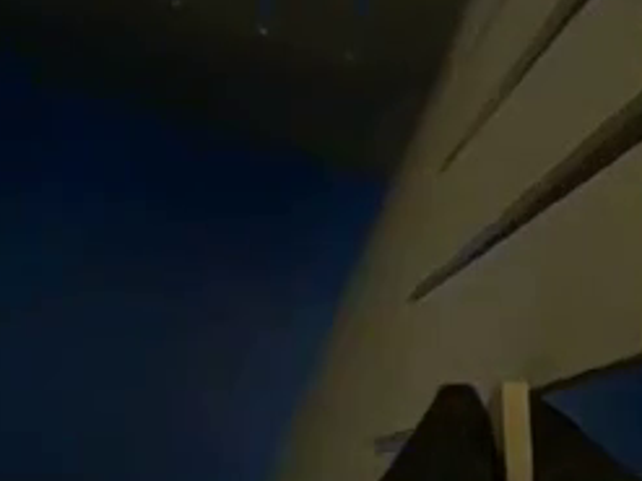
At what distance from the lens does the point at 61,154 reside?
0.912 ft

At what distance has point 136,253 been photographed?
269mm

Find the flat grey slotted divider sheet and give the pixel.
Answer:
(547, 224)

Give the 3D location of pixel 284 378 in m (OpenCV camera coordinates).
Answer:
(-0.010, 0.042, 0.258)

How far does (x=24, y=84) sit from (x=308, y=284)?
0.112 meters

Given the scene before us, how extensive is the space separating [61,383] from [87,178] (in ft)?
0.213

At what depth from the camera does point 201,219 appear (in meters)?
0.273

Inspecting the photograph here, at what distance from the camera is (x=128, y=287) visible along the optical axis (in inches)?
10.46

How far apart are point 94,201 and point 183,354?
57 mm

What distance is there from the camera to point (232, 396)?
0.840 feet

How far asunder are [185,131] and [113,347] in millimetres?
73

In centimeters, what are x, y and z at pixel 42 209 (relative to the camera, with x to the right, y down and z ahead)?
(-8.5, -0.9, 27.2)

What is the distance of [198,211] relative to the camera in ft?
0.899

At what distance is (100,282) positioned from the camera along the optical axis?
26.6 cm

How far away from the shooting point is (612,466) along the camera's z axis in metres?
0.077
